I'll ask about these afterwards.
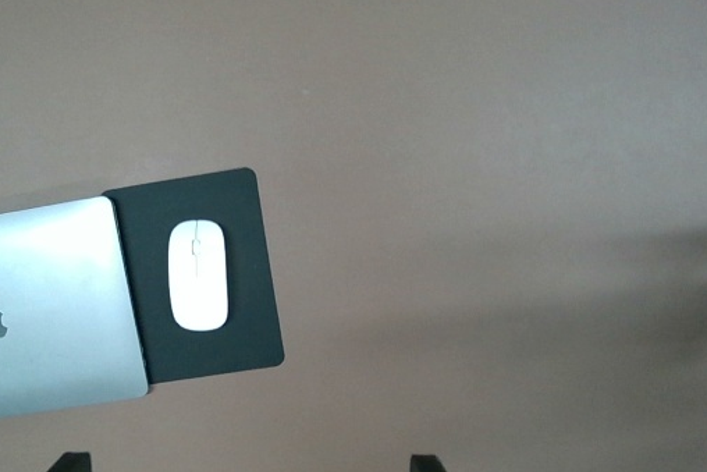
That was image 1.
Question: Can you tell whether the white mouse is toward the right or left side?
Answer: left

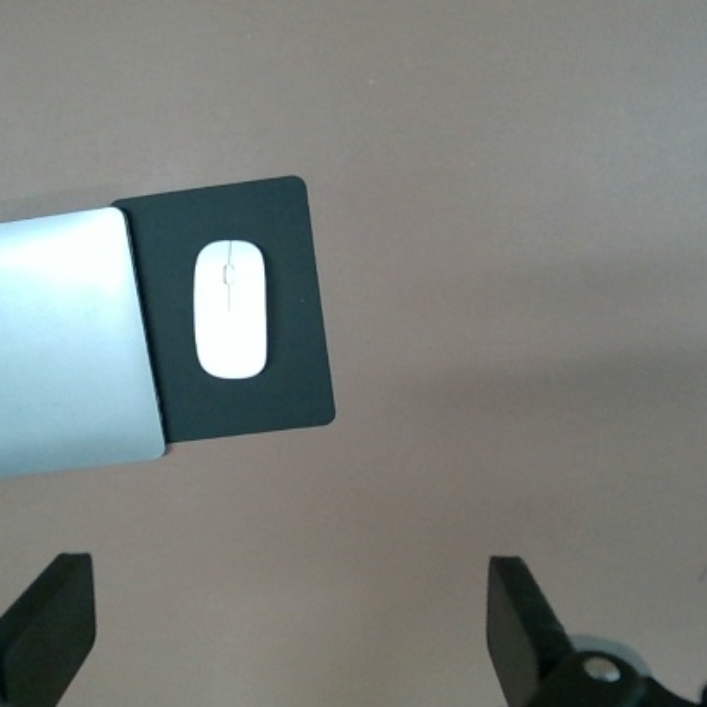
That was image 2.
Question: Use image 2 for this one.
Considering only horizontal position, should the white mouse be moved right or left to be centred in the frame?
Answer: right

